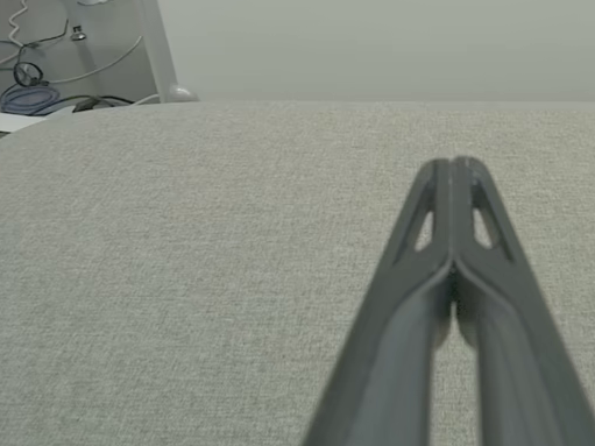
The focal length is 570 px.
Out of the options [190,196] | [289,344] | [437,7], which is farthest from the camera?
[437,7]

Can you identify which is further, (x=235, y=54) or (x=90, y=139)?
(x=235, y=54)

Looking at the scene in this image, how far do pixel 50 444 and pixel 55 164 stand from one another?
23.1 centimetres

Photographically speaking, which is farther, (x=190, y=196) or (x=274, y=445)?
(x=190, y=196)

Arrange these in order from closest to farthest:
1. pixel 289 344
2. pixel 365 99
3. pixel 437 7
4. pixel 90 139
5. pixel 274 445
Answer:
1. pixel 274 445
2. pixel 289 344
3. pixel 90 139
4. pixel 437 7
5. pixel 365 99

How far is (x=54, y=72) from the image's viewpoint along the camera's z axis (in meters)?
1.488

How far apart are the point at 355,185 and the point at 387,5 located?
363mm

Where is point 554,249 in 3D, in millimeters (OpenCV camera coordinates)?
(136, 16, 288)

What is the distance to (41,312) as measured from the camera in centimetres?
32.2

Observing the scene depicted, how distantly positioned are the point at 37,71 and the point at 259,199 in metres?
1.265

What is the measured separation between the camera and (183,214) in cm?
36.2

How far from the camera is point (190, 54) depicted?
29.03 inches

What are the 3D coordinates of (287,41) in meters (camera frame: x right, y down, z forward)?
(-0.014, -0.223, 0.693)

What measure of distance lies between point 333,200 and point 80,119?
0.268 meters

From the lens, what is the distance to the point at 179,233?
1.144ft

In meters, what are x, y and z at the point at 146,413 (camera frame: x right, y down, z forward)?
(-0.060, 0.077, 0.267)

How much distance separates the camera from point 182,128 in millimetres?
457

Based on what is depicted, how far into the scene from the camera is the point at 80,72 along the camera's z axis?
4.840 feet

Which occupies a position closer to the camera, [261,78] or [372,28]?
[372,28]

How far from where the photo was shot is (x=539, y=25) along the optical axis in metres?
0.600

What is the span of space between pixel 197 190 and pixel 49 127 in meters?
0.193

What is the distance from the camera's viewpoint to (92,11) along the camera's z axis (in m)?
1.810

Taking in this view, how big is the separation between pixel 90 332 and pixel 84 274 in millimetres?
44
